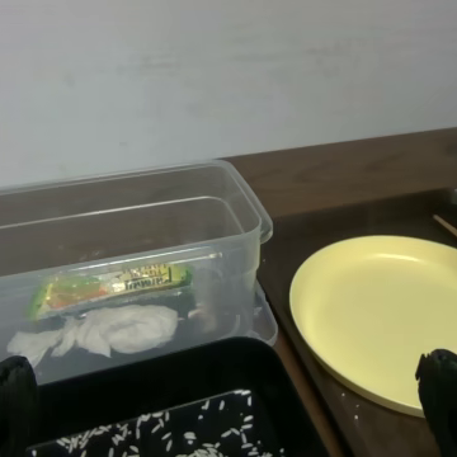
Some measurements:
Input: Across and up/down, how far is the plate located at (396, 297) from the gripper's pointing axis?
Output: right by 14.4cm and down by 13.0cm
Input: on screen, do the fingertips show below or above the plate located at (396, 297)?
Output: below
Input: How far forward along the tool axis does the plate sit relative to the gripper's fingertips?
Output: 21.2cm
